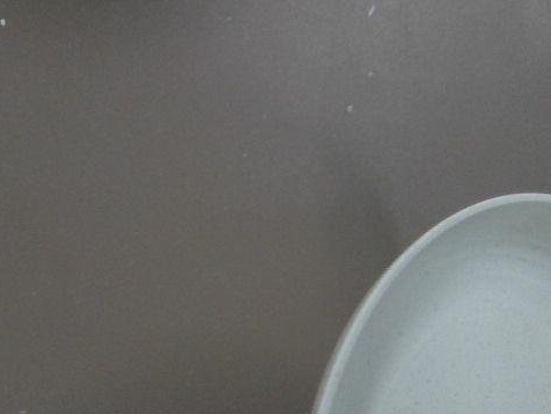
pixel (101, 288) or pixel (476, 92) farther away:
pixel (476, 92)
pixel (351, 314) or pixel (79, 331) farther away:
pixel (351, 314)
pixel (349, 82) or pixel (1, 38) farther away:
pixel (349, 82)
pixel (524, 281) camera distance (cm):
21.5
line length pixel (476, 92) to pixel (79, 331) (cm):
26.7
